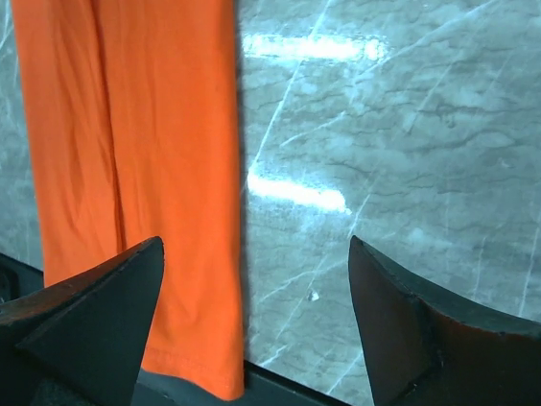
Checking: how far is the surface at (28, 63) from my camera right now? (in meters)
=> That's 0.321m.
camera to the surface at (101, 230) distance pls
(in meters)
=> Maybe 0.334m.
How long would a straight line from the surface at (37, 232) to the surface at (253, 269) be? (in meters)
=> It comes to 0.253m.
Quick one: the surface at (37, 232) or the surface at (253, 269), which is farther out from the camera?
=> Looks like the surface at (37, 232).
